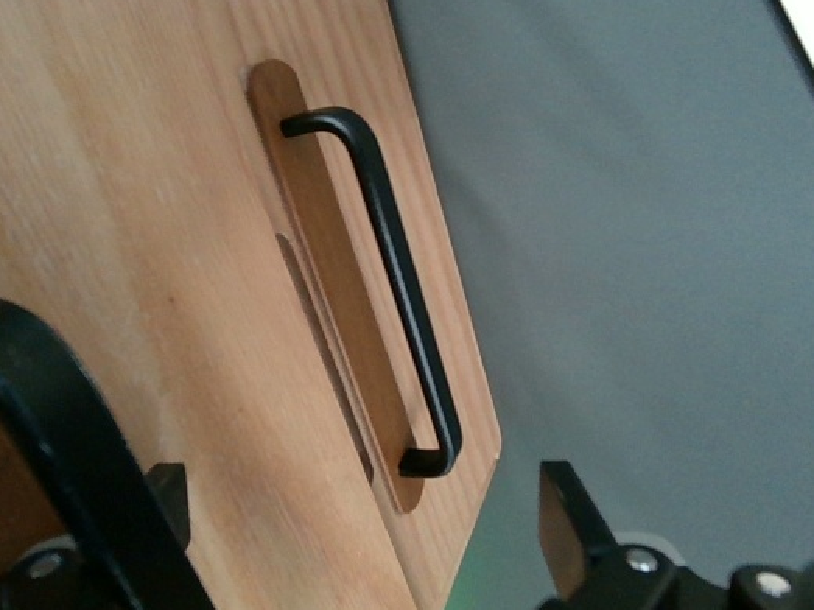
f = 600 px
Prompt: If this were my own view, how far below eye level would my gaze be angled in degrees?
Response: 52 deg.

